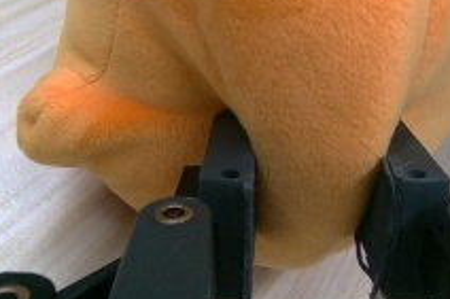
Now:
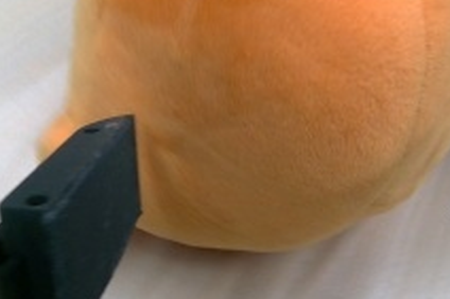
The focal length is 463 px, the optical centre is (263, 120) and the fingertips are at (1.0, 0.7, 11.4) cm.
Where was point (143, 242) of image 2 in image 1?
[107, 203]
